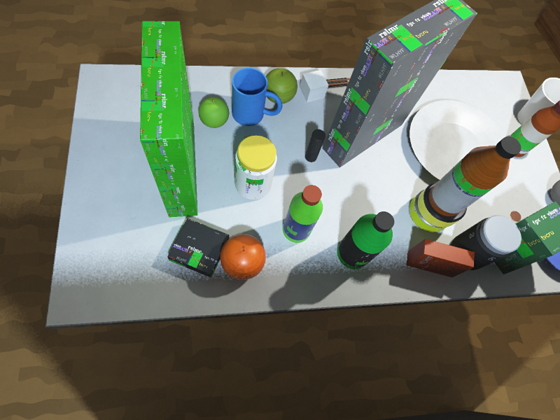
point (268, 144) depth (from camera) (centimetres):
69.6
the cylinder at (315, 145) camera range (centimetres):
77.8
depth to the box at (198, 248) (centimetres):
71.4
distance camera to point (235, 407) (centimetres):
124.3
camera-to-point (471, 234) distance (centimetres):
72.6
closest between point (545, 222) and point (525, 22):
point (545, 222)
